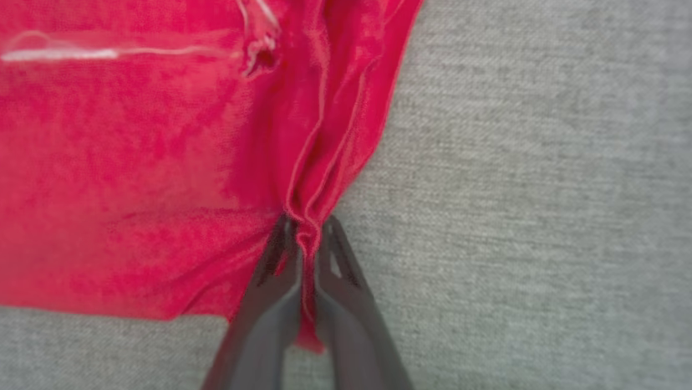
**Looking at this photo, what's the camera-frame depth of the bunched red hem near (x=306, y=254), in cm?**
8.8 centimetres

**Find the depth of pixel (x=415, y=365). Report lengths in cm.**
10.2 centimetres

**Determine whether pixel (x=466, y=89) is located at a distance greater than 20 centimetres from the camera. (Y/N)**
N

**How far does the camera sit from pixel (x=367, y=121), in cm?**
9.4 centimetres

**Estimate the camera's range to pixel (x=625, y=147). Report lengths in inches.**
3.9 inches

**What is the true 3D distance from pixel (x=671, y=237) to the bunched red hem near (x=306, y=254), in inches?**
3.2 inches

